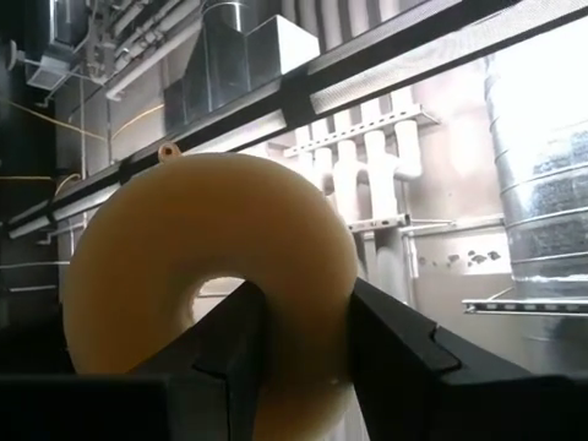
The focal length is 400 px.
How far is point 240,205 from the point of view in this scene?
9.2 cm

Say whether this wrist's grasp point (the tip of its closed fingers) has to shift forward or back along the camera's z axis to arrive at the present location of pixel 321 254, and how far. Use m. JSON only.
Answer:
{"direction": "back", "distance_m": 0.018}

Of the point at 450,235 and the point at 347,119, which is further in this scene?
the point at 347,119

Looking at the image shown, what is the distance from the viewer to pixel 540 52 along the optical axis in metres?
1.18

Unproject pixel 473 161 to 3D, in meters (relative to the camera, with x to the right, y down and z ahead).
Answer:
(0.706, -0.235, 1.609)

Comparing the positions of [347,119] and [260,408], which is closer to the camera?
[260,408]

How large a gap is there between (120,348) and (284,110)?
1513 millimetres

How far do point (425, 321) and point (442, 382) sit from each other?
0.02 m

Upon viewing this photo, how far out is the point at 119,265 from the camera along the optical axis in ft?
0.30

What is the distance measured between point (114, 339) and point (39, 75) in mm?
5427

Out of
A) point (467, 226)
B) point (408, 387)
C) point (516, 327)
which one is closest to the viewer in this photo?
point (408, 387)

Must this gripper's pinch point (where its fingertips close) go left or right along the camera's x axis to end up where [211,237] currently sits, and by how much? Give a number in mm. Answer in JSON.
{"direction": "left", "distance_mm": 22}

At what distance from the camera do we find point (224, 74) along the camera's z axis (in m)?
2.21

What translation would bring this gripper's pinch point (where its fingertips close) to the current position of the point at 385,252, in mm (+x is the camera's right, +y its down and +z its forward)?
(374, 115, 1566)

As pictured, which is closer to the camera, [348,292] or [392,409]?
[392,409]

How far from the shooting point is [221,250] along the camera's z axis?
9.2 cm

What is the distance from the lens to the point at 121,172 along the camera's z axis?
7.638 feet

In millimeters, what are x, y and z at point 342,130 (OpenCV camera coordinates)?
(247, -466, 2079)

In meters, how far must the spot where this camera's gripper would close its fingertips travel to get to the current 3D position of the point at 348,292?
0.02

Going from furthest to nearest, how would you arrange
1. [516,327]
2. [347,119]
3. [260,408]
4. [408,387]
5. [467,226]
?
[347,119] → [467,226] → [516,327] → [260,408] → [408,387]

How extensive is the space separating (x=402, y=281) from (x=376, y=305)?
163.7 cm

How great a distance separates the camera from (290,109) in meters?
1.52

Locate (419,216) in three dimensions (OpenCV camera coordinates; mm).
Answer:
(536, -18, 1741)

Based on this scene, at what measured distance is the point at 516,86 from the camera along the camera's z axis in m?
1.25

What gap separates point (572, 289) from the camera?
1010 mm

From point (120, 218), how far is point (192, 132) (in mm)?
1872

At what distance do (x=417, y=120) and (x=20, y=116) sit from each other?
14.901 feet
